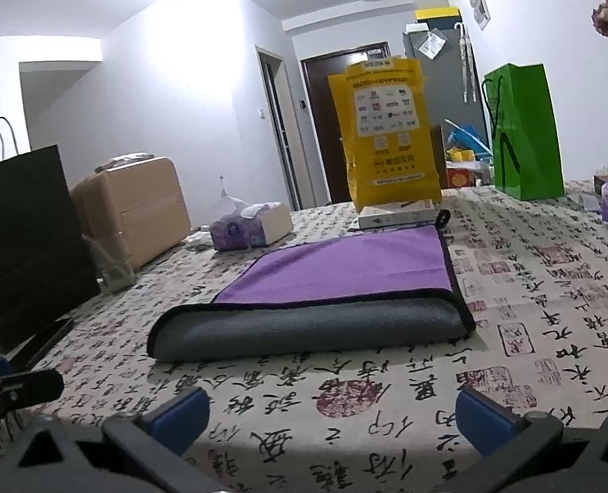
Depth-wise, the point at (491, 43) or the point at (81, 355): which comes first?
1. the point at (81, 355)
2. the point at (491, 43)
1. the point at (81, 355)
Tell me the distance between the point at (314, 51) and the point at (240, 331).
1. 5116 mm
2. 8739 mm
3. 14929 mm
1. 5116 mm
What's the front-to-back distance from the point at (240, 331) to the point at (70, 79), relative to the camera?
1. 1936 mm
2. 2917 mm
2. 2917 mm
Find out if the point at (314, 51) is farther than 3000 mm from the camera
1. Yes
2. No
1. Yes
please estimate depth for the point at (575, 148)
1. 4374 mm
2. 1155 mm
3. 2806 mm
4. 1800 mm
2. 1155 mm
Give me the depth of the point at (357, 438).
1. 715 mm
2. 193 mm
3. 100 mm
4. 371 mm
2. 193 mm
